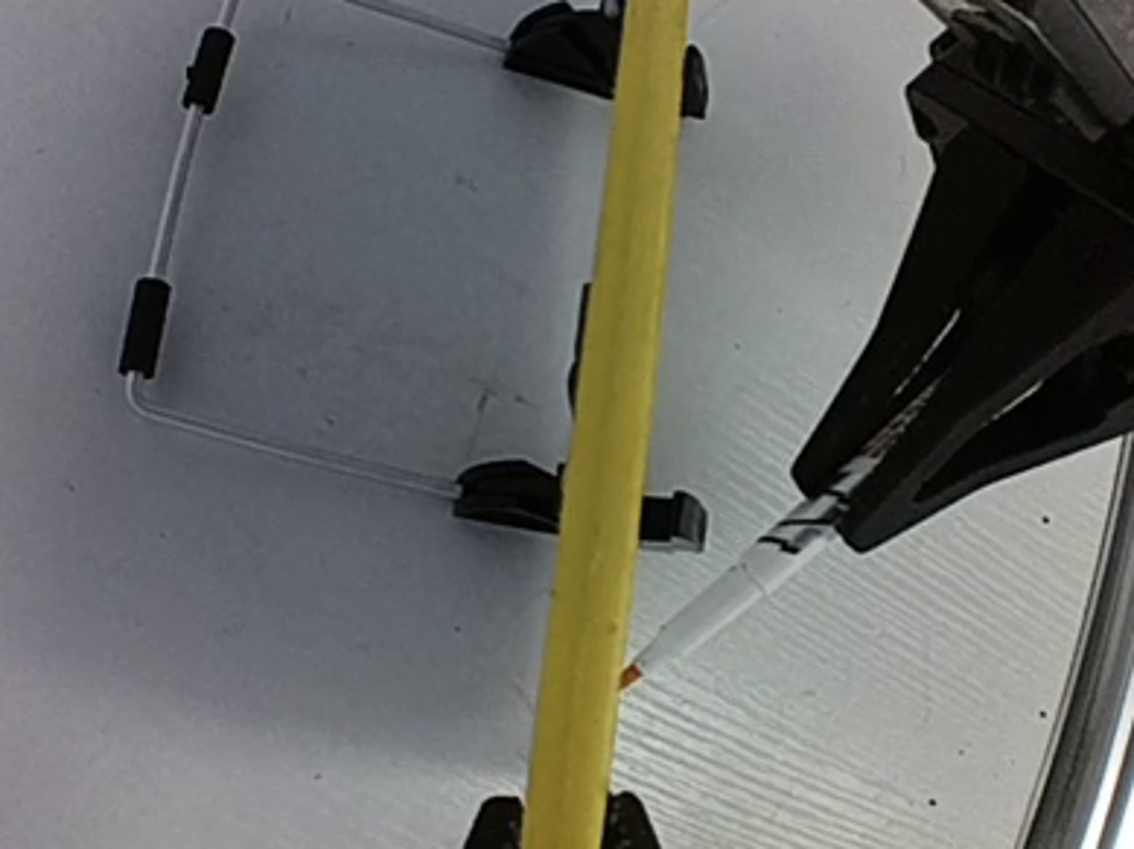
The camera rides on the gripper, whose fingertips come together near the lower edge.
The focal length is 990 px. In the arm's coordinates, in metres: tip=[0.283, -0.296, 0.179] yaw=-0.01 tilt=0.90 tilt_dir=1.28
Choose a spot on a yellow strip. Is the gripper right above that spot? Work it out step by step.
Yellow strip: at (578, 704)
Where the gripper would land: (358, 760)
Error right in the image ≈ -0.011 m (as if seen from straight overhead; perspective puts the point's pixel right of the landing spot)
Error up in the image ≈ 0.012 m
Image right, in the arm's axes = (cos(yaw), sin(yaw)) = (cos(-0.01), sin(-0.01)) = (1.000, -0.010)
Image up, in the arm's axes = (-sin(yaw), cos(yaw)) = (0.010, 1.000)
Move = error right × image right + error up × image up = -0.011 × (1.000, -0.010) + 0.012 × (0.010, 1.000) = (-0.011, 0.012) m
Target = tip + move = (0.283, -0.296) + (-0.011, 0.012) = (0.272, -0.284) m
Distance to move = √((-0.011)² + 0.012²) = 0.016 m
Lined up (within 0.02 m)? 0.016 < 0.02, so yes
